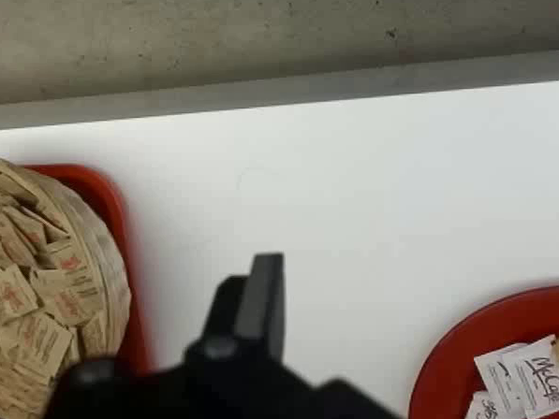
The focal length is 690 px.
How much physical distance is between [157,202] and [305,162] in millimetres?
142

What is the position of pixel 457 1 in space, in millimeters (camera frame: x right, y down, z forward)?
(359, -420, 1357)

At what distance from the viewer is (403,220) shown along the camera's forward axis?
52.4 cm

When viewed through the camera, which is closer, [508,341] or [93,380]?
[93,380]

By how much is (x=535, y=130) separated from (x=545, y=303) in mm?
128

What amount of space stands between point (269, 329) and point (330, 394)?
33 mm

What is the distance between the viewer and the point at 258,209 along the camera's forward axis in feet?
1.863

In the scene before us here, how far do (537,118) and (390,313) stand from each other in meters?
0.193

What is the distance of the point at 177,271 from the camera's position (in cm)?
61.6

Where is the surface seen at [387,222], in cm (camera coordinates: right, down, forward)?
(8.4, 1.0, 52.9)

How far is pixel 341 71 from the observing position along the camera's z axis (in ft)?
4.927

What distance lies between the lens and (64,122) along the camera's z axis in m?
0.621

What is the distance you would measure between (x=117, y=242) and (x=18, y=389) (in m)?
0.159

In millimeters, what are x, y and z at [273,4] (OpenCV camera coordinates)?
(-11, -453, 1519)

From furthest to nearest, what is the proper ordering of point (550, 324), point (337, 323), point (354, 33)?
point (354, 33)
point (337, 323)
point (550, 324)

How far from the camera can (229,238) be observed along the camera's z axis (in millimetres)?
587

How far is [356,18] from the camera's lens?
4.767ft

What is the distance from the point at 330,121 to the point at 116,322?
0.238 m

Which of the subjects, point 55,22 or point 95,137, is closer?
point 95,137

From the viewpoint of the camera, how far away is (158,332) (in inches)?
25.33

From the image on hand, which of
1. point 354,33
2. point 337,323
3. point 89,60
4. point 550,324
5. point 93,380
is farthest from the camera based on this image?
point 89,60

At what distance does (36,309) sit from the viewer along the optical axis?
24.71 inches

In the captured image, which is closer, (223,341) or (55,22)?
(223,341)
